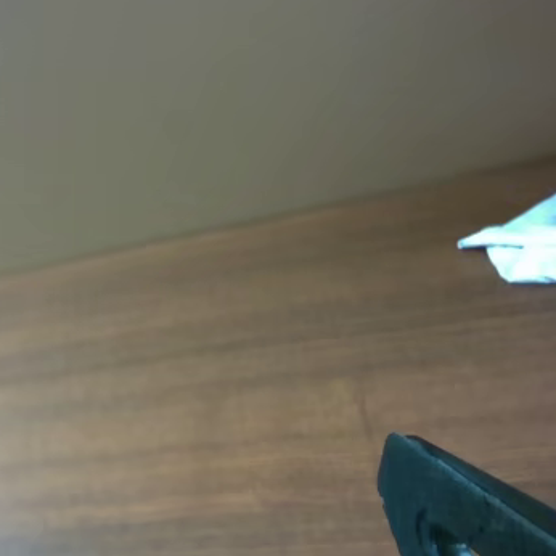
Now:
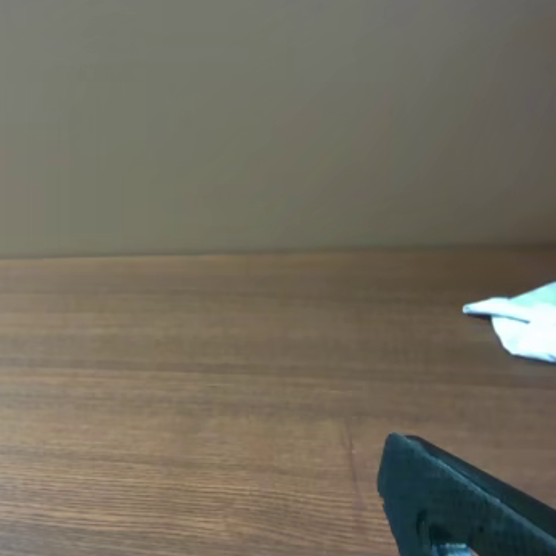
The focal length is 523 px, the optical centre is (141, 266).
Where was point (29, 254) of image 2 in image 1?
[35, 265]
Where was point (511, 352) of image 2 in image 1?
[508, 280]
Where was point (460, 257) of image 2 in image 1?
[451, 191]
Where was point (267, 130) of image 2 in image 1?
[239, 104]
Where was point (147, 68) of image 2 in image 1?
[110, 66]
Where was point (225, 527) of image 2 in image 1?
[255, 499]
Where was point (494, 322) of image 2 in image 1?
[489, 252]
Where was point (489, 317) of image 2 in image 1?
[484, 248]
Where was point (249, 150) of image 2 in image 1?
[226, 126]
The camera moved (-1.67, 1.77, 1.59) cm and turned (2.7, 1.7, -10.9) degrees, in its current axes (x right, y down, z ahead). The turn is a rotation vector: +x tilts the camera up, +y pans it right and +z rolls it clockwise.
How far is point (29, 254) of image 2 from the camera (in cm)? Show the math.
Same point in image 1: (35, 265)
Lens distortion: small
Corrected for the turn = (35, 265) rotated by (-2.7, -1.7, 10.9) degrees = (19, 268)
Parallax in y = 268 - 254 = 14 px
Pixels from centre = 268 - 266 = 2 px
Depth = (focal length * move down - pixels from centre * move ahead) / parallax = (523 * 1.77 - 2 * 1.59) / 14 = (925.71 - 3.18) / 14 = 922.53 / 14 = 65.9 cm
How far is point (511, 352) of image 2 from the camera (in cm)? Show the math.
Same point in image 1: (508, 280)
Lens distortion: too large to triangulate
Depth ≈ 40.0 cm
